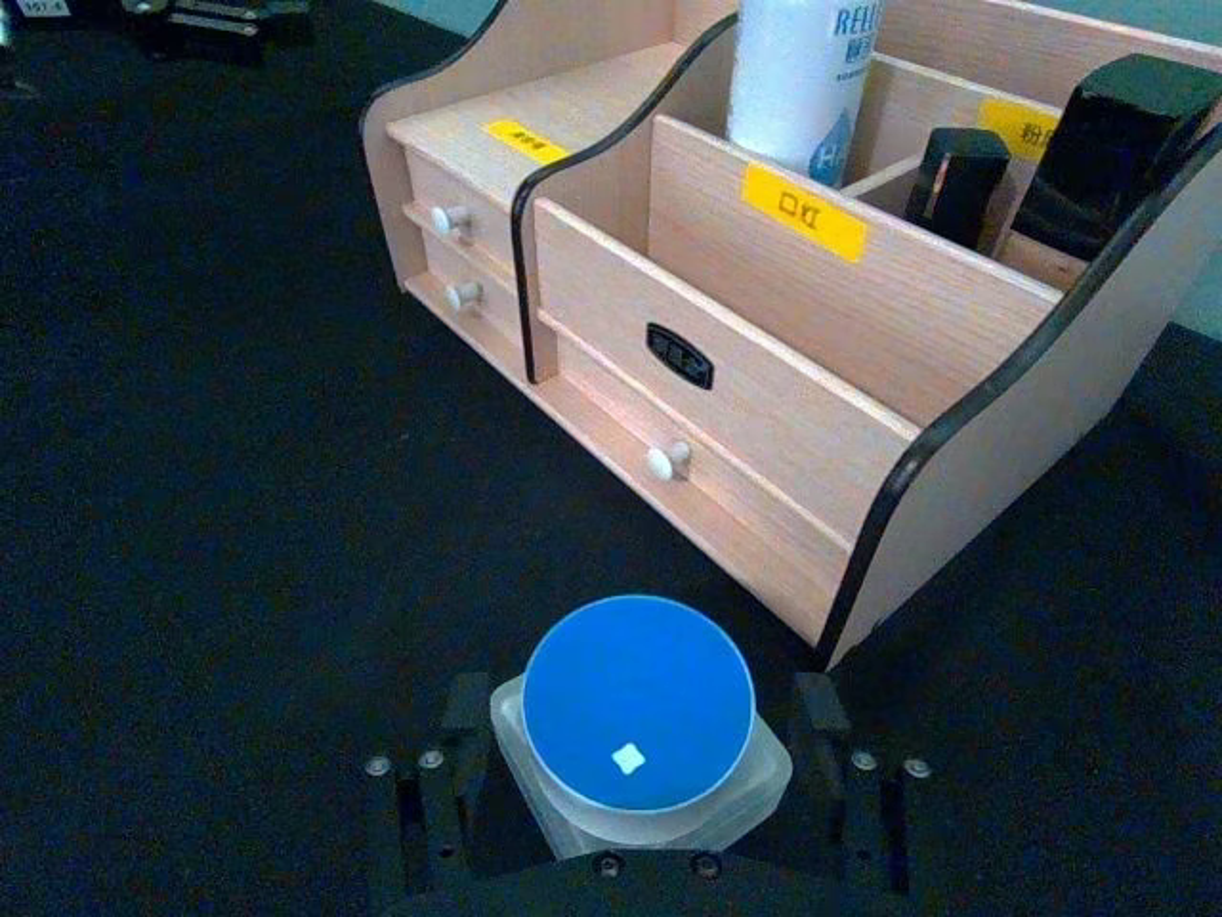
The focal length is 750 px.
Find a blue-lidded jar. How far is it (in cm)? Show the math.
Location: (638, 703)
Edges: (521, 792), (752, 682)
Apparent size = √((752 − 521)² + (792 − 682)²) = 256 px
Physical size ≈ 6.2 cm
Distance = focal length × physical size ÷ apparent size = 750 × 6.2 ÷ 256 = 18.2 cm
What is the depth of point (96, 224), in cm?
43.2
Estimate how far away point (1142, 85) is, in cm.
18.5
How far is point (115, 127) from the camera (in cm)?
52.9
